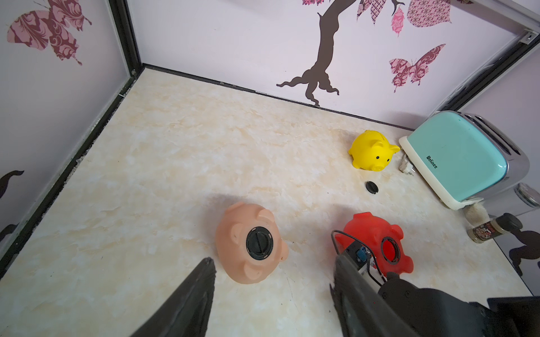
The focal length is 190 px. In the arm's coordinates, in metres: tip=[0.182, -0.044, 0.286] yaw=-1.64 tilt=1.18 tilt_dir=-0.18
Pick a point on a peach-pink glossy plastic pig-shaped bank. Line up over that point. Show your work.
Peach-pink glossy plastic pig-shaped bank: at (252, 247)
Where the gripper would land: (227, 311)
Error right in the image ≈ 0.020 m
Error up in the image ≈ 0.066 m
Image right, in the arm's axes = (cos(yaw), sin(yaw)) = (cos(-1.64), sin(-1.64)) = (-0.069, -0.998)
Image up, in the arm's axes = (-sin(yaw), cos(yaw)) = (0.998, -0.069)
Move = error right × image right + error up × image up = 0.020 × (-0.069, -0.998) + 0.066 × (0.998, -0.069) = (0.064, -0.025) m
Target = tip + move = (0.182, -0.044) + (0.064, -0.025) = (0.246, -0.069) m
Distance to move = √(0.064² + (-0.025)²) = 0.069 m
Lined up before moving (within 0.02 m)? 0.069 ≥ 0.02, so no
